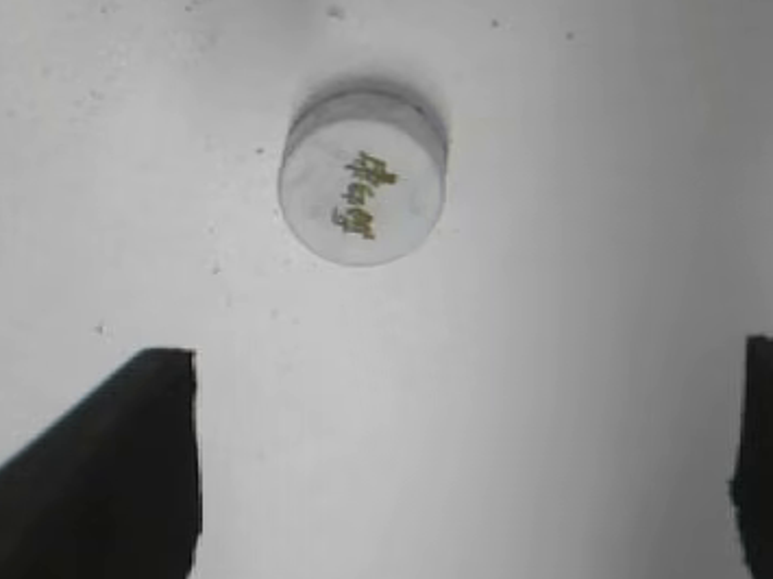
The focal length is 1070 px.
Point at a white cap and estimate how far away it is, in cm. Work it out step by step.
Location: (362, 179)
Edges: (362, 92), (362, 264)
Apparent size = 264 - 92 = 172 px
Real size ~ 3.0 cm
Distance = focal length * real size / apparent size = 1070 * 3.0 / 172 = 18.7 cm
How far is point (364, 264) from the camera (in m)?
0.188
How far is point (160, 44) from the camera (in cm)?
18.2
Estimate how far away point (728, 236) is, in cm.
20.1
